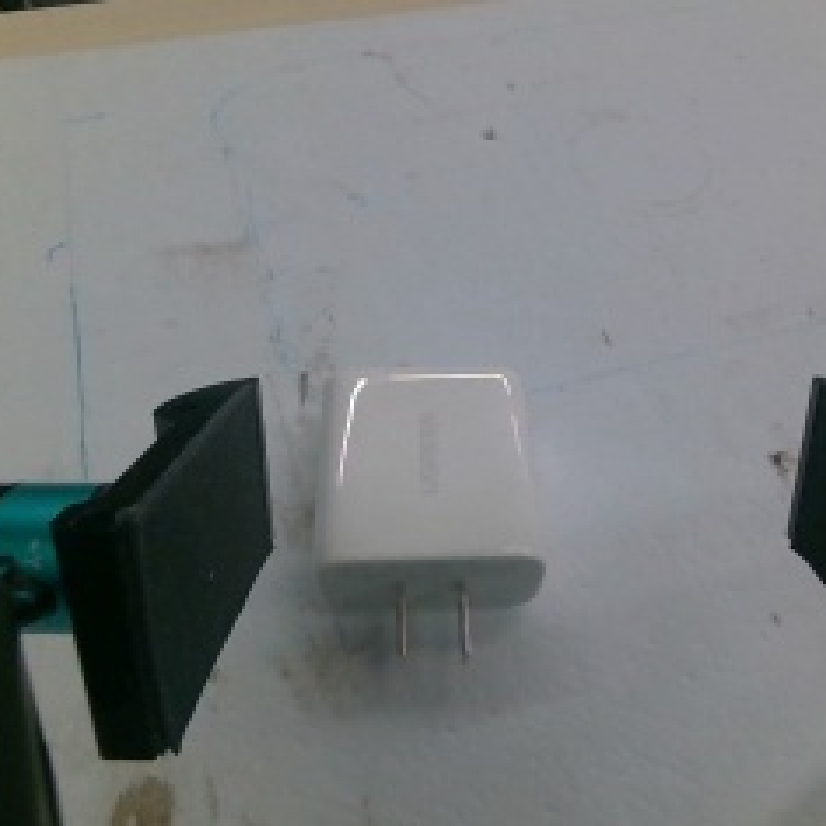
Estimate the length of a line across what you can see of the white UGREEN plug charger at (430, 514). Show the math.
Real span ≈ 5.1 cm
Edges: (430, 372), (430, 607)
Span in pixels = 607 - 372 = 235 px
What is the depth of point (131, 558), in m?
0.07
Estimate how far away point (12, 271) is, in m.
0.22
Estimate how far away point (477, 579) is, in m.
0.15
